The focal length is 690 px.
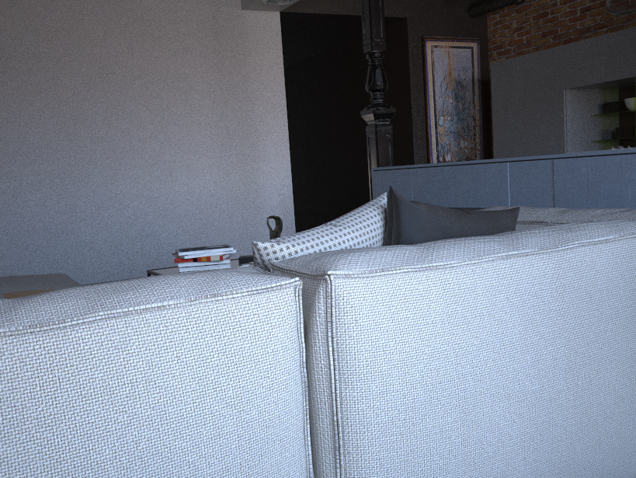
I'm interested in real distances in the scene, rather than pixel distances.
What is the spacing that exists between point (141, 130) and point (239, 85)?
1054 millimetres

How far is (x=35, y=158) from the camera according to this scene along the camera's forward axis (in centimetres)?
582

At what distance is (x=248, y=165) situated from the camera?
22.0 feet

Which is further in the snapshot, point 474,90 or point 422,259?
point 474,90

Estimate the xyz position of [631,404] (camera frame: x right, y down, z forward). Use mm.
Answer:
(733, 386, 1603)

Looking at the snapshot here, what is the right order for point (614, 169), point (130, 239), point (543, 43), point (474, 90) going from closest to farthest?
point (614, 169), point (130, 239), point (543, 43), point (474, 90)

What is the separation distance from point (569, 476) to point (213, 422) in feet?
2.83

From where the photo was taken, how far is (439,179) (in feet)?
13.8

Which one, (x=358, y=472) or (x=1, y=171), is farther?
(x=1, y=171)

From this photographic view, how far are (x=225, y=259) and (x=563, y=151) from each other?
13.4 feet

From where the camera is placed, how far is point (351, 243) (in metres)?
1.65

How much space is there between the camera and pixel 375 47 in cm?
506

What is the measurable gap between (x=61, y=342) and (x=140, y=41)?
5606mm

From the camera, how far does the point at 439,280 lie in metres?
1.38

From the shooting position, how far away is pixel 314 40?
27.6ft

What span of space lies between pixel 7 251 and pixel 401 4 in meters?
4.67

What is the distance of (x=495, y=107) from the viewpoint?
700 centimetres

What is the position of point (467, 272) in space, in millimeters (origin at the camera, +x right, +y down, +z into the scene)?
(306, 69, 1416)

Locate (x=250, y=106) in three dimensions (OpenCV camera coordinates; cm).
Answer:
(-65, -127, 670)

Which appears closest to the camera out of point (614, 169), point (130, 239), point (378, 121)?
point (614, 169)

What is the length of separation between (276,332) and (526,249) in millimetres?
628

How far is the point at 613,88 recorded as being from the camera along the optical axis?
6492mm

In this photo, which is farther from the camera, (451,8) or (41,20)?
(451,8)
